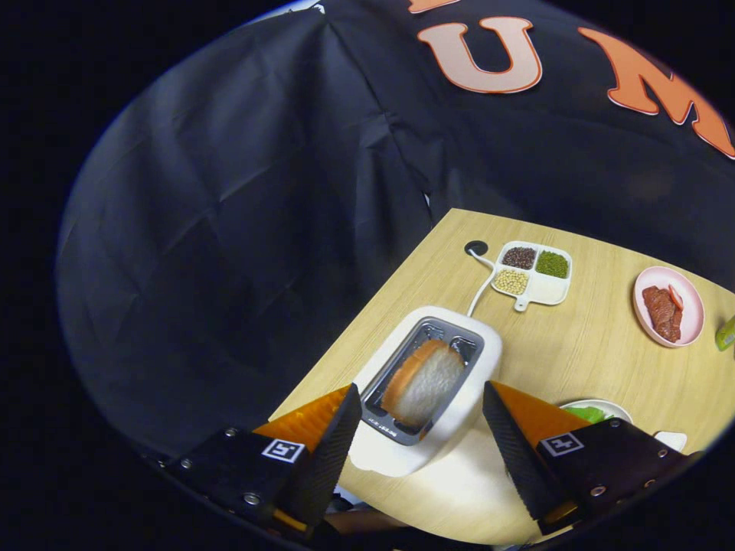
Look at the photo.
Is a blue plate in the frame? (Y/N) N
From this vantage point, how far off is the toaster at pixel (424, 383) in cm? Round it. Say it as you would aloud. eighteen centimetres
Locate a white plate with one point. (615, 406)
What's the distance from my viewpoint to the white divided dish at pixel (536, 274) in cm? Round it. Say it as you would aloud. forty-one centimetres
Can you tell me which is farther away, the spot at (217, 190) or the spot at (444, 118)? the spot at (444, 118)
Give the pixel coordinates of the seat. no seat in this image
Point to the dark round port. (475, 248)
